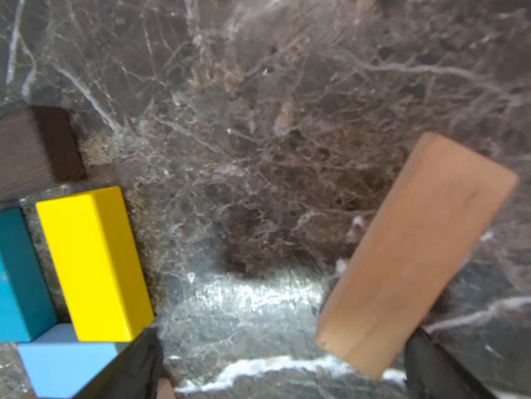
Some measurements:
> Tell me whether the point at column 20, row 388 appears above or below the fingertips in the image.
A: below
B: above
A: below
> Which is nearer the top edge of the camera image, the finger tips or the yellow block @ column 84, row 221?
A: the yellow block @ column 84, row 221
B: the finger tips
A: the yellow block @ column 84, row 221
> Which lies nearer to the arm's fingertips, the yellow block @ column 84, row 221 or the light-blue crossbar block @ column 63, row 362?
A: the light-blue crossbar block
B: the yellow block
B: the yellow block
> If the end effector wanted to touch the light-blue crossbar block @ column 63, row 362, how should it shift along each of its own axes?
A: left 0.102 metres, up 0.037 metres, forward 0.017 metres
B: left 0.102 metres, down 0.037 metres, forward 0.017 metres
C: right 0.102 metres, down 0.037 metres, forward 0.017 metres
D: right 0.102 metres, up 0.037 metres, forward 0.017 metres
B: left 0.102 metres, down 0.037 metres, forward 0.017 metres
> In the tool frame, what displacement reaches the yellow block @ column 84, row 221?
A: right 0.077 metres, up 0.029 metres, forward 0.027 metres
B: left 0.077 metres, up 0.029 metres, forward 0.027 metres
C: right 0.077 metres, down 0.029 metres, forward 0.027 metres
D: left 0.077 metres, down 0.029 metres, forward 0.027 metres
B: left 0.077 metres, up 0.029 metres, forward 0.027 metres
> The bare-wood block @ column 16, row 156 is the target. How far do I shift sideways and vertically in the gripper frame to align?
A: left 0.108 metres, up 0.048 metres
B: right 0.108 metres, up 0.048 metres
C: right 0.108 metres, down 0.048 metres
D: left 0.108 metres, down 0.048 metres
A: left 0.108 metres, up 0.048 metres
